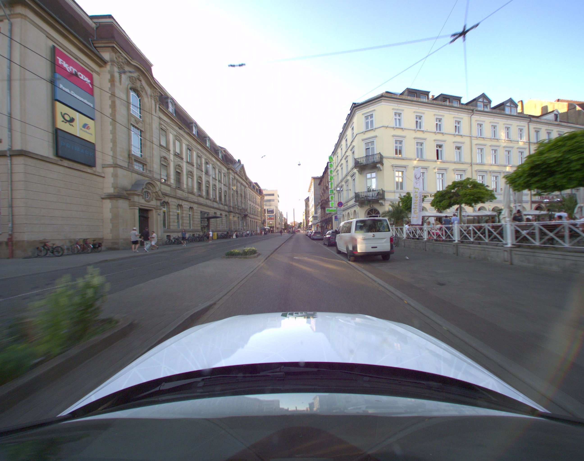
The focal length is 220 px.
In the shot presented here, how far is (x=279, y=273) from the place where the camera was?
754 centimetres

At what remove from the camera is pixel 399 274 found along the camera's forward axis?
680 cm

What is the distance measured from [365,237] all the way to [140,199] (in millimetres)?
22783

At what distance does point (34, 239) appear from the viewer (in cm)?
1462

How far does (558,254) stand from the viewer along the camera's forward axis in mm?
6093

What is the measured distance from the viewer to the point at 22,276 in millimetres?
7821

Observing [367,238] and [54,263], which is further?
[54,263]

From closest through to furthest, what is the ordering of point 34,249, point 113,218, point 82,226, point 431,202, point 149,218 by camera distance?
point 431,202
point 34,249
point 82,226
point 113,218
point 149,218

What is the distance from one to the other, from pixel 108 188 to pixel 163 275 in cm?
1881

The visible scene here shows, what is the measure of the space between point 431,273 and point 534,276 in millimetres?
2292

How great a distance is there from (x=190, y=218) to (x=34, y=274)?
2816 cm

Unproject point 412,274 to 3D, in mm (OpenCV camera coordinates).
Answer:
(3535, 1359, 6631)

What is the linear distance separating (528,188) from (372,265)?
5.85m

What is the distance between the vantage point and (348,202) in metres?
31.2

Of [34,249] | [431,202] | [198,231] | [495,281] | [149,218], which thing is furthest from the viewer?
[198,231]

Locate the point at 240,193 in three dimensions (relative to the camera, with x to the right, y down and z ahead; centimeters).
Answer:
(-1580, -989, 6199)

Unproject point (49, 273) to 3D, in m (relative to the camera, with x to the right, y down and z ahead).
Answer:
(-9.27, 1.65, 8.22)

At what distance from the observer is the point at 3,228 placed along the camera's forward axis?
46.6 ft

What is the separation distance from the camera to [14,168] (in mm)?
14218

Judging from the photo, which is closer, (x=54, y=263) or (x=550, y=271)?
(x=550, y=271)

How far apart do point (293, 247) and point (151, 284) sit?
1305cm

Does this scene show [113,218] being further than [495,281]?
Yes

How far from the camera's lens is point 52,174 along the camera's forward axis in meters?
15.8
